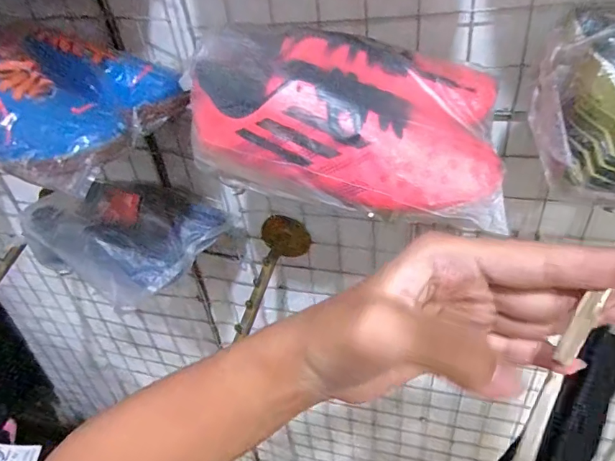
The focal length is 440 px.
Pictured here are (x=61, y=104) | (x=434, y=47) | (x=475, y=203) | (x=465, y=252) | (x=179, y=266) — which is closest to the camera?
(x=465, y=252)

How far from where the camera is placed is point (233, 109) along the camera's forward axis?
1.137ft

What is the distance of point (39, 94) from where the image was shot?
1.303 ft

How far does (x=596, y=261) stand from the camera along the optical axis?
15.4cm

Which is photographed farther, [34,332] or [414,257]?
[34,332]

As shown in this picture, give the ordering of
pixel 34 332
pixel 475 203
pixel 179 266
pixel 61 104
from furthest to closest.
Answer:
pixel 34 332
pixel 179 266
pixel 61 104
pixel 475 203

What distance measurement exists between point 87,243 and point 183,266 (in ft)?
0.362

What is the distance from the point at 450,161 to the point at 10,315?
3.665ft

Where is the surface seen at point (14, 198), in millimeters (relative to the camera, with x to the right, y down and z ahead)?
(-522, -57, 787)

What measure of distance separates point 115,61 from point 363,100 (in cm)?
27.9

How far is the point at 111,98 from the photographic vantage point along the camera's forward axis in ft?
1.358

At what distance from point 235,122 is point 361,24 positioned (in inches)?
7.57

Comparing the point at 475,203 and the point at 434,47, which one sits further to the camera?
the point at 434,47

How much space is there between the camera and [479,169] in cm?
32.5

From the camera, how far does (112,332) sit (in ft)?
3.249

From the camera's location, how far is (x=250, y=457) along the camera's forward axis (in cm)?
117.4

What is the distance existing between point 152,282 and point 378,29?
365 millimetres

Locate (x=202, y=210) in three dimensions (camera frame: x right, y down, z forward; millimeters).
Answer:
(-137, -27, 581)

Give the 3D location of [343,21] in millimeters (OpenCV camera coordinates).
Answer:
(36, -210, 444)

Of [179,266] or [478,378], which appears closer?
[478,378]

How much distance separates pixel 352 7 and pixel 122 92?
0.237m

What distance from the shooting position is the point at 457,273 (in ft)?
0.570

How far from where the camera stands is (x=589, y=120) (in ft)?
0.910
